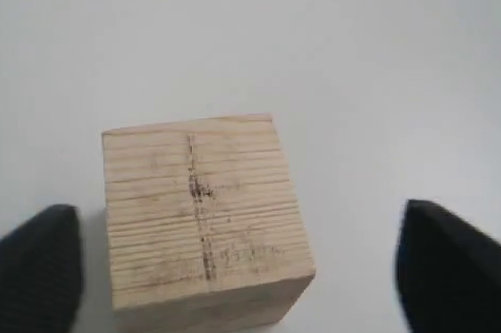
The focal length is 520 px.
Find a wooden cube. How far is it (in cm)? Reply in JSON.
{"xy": [211, 258], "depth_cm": 20.9}
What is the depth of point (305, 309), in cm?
28.1
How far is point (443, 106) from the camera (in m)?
0.377
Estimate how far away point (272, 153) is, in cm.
24.1
